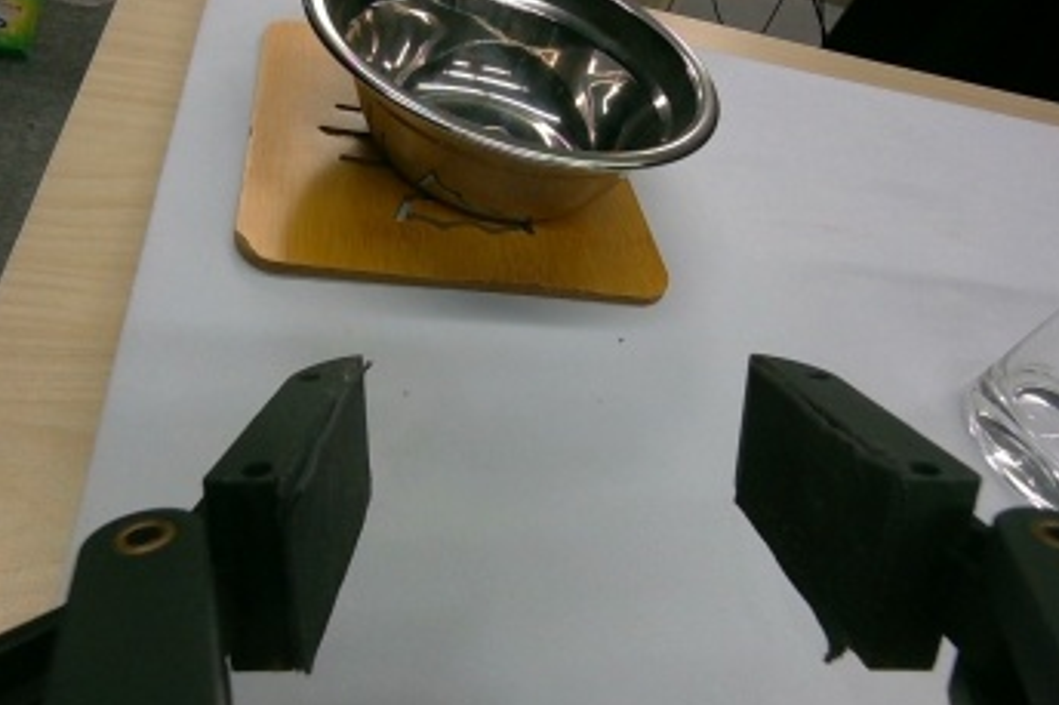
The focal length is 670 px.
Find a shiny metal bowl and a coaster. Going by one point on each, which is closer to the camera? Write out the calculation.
Shiny metal bowl: pixel (537, 93), depth ≈ 26.1 cm
Coaster: pixel (337, 223), depth ≈ 20.4 cm
Depths: 20.4 < 26.1
Answer: coaster
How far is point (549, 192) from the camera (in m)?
0.204
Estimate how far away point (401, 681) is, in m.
0.132
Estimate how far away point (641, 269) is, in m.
0.229
